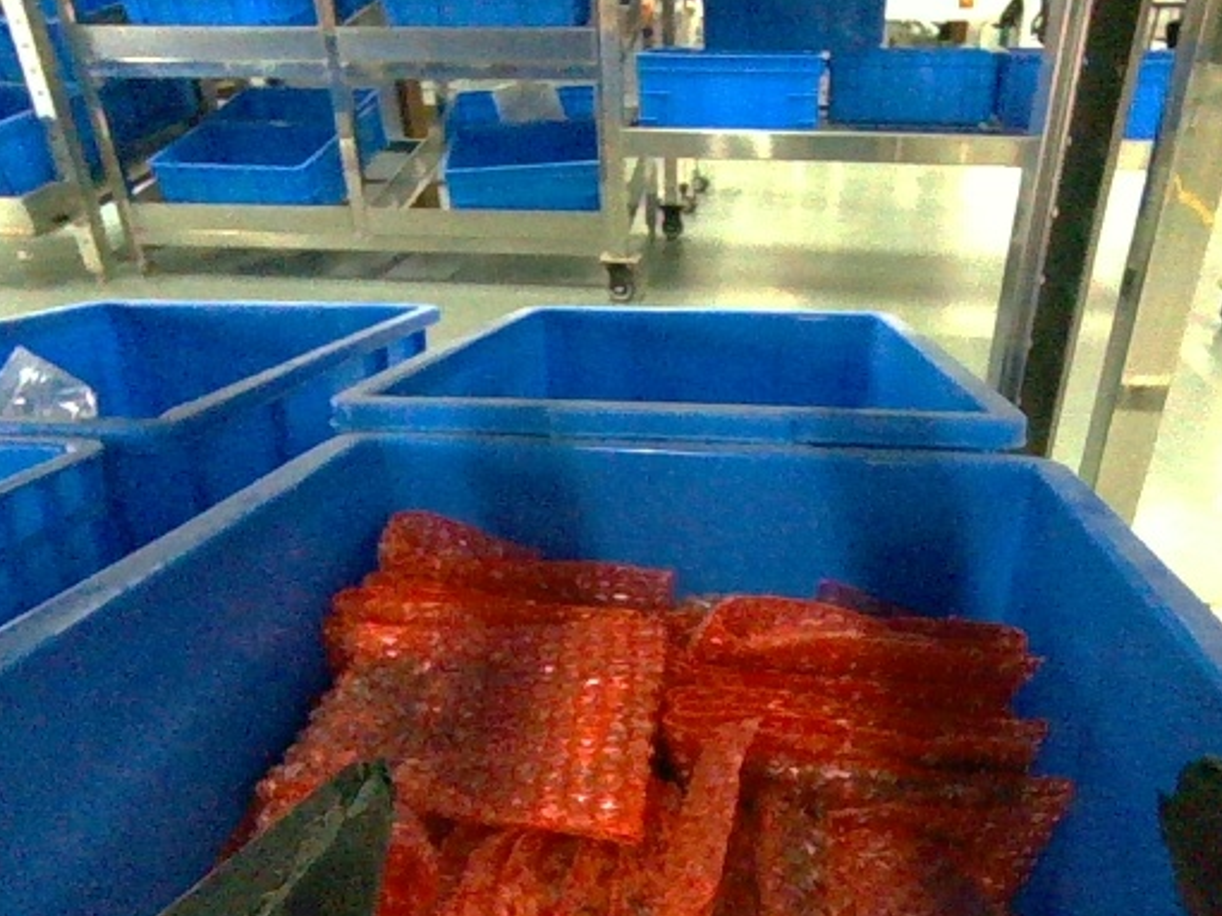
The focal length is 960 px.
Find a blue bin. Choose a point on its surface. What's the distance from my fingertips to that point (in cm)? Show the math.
Where the fingertips would meet: pixel (770, 785), depth: about 10.1 cm
Blue bin: pixel (541, 359), depth: about 87.0 cm
Ahead = object depth - fingertip depth = 87.0 - 10.1 = 76.9 cm
Right of the fingertips: about -13.9 cm
Down from the fingertips: about -21.3 cm
Total distance = sqrt(ahead^2 + right^2 + down^2) = sqrt(76.9^2 + (-13.9)^2 + (-21.3)^2) = 81.0 cm
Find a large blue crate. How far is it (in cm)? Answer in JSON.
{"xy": [180, 419], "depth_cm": 51.0}
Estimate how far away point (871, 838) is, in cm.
35.5
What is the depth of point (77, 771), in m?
0.28
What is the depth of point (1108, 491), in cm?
75.3
